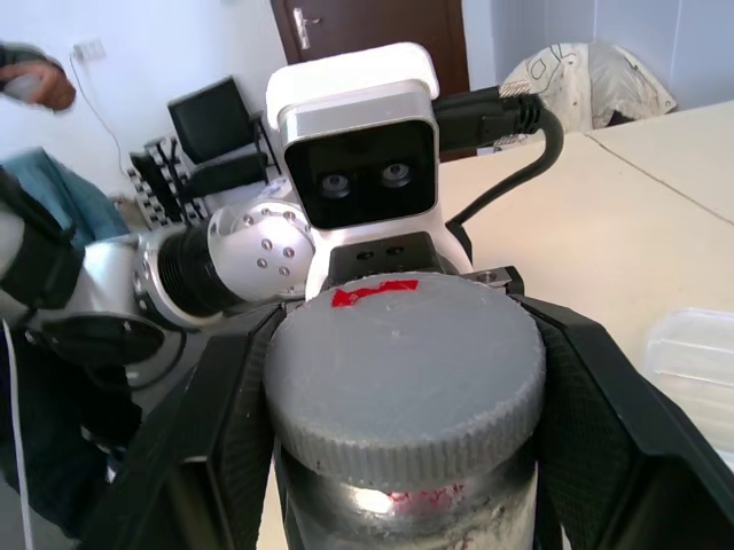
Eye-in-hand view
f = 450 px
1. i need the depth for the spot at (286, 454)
0.077 m.
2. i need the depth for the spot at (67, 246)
0.266 m.
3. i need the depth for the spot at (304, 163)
0.123 m.
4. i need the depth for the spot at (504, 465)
0.072 m.
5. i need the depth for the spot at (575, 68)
1.142 m.
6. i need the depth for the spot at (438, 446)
0.063 m.
